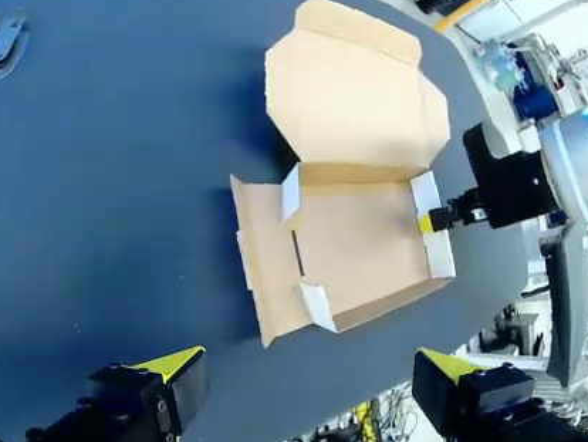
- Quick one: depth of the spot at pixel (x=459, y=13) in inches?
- From the lens, the spot at pixel (x=459, y=13) is about 29.3 inches away.
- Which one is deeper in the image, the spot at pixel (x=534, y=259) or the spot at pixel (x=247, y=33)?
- Out of the spot at pixel (x=247, y=33) and the spot at pixel (x=534, y=259), the one further from the camera is the spot at pixel (x=534, y=259).
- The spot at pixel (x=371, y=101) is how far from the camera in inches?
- The distance between the lens and the spot at pixel (x=371, y=101) is 11.3 inches.
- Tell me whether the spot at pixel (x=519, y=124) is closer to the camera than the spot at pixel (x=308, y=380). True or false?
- false
